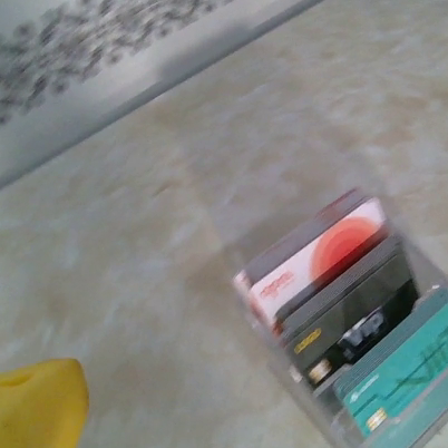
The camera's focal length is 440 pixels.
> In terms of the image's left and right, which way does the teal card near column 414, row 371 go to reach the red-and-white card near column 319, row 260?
Left.
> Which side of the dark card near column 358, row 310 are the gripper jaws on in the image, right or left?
Left.
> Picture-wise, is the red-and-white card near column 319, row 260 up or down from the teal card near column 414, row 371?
Up.
